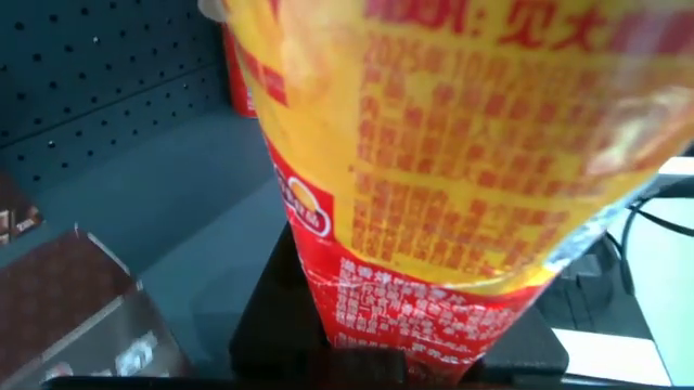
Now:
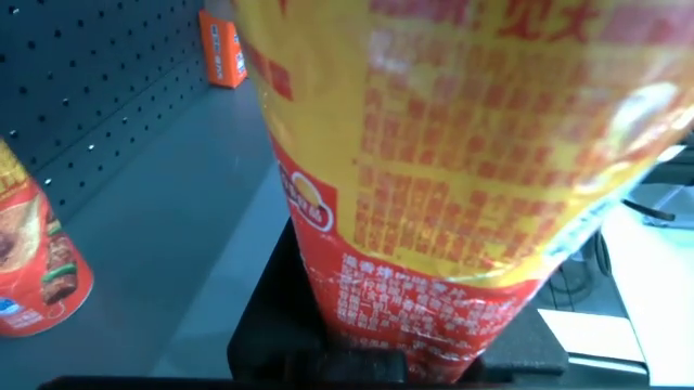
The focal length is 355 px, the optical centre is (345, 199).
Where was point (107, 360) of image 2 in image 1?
[250, 169]
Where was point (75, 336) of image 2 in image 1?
[234, 151]
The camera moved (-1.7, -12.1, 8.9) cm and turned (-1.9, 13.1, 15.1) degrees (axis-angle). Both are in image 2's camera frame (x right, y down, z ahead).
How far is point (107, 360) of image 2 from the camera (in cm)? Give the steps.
Match in image 1: (250, 169)
Lens distortion: small
With the camera's turn undone = (250, 169) rotated by (1.9, -13.1, -15.1) degrees = (149, 193)
Parallax in y = 193 - 360 = -167 px
Pixels from centre = 193 - 199 = -6 px
Depth = (focal length · move down - pixels from centre · move ahead) / parallax = (355 · (-12.1) - (-6) · 8.9) / (-167) = (-4295.5 - (-53.4)) / (-167) = -4242.1 / (-167) = 25.4 cm
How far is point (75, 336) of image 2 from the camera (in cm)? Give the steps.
Match in image 1: (234, 151)
Lens distortion: small
With the camera's turn undone = (234, 151) rotated by (1.9, -13.1, -15.1) degrees = (125, 179)
Parallax in y = 179 - 336 = -157 px
Pixels from centre = 179 - 199 = -20 px
Depth = (focal length · move down - pixels from centre · move ahead) / parallax = (355 · (-12.1) - (-20) · 8.9) / (-157) = (-4295.5 - (-178)) / (-157) = -4117.5 / (-157) = 26.2 cm
